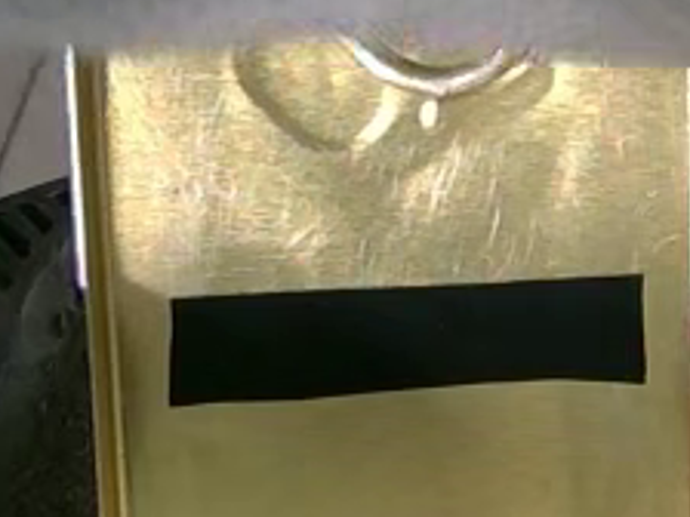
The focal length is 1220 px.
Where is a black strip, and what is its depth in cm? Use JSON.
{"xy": [288, 346], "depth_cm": 10.4}
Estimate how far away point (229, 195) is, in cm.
10.3
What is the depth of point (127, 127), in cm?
10.2
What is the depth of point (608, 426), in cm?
10.6
